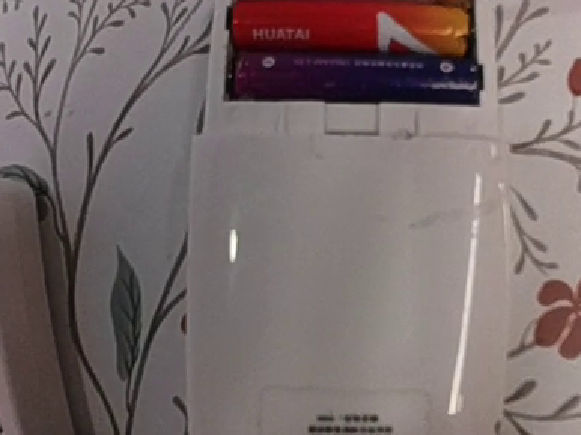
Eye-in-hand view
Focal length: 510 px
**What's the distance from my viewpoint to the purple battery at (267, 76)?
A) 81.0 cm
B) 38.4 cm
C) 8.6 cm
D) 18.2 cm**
C

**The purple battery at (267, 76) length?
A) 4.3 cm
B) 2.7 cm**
A

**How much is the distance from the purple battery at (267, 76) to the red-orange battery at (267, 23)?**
1.0 cm.

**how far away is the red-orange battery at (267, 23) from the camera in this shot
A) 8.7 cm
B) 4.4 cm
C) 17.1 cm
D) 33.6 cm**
A

